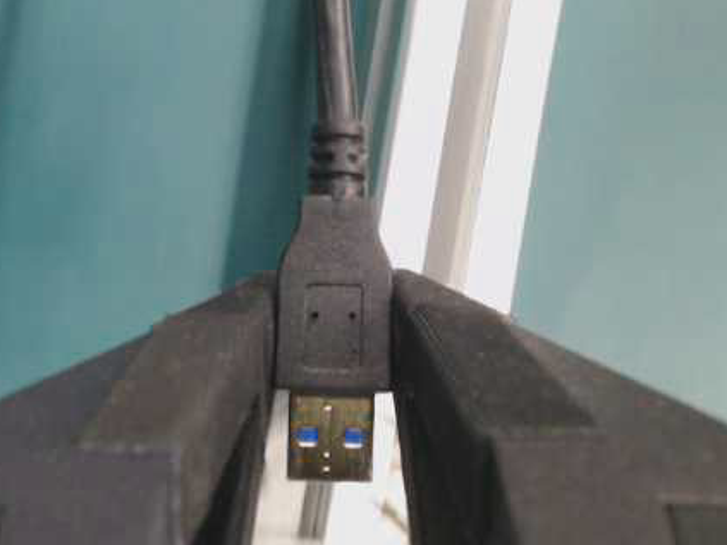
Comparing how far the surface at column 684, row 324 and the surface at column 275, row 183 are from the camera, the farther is the surface at column 684, row 324.
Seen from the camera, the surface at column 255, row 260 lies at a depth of 21.9cm.
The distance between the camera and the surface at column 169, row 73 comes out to 21.0cm.
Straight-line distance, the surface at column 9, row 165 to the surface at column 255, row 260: 5.1cm.
